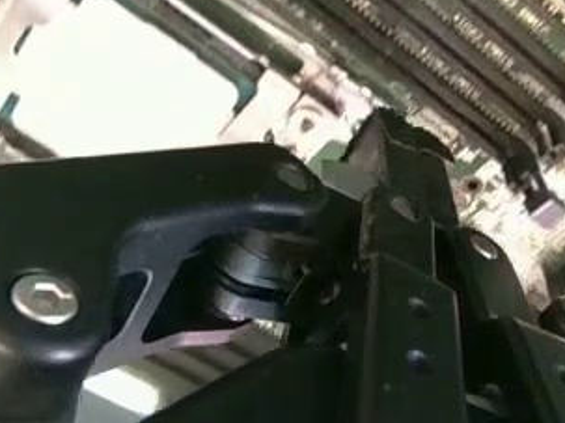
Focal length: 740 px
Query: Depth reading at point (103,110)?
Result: Around 0.170 m.
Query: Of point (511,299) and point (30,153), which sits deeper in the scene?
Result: Point (30,153).
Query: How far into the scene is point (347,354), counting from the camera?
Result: Around 0.084 m.
